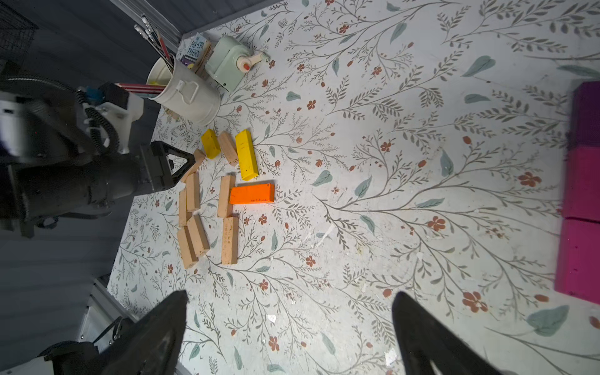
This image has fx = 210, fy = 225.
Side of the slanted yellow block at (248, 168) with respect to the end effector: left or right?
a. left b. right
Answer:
a. left
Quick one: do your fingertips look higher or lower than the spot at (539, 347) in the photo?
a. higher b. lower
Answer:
a. higher
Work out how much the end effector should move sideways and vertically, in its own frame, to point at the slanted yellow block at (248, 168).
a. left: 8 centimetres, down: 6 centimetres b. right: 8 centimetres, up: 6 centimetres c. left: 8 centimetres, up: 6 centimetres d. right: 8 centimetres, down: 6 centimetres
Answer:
a. left: 8 centimetres, down: 6 centimetres
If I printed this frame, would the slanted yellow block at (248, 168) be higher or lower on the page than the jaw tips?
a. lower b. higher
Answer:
b. higher
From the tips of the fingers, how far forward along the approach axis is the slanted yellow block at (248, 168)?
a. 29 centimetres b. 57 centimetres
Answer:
a. 29 centimetres
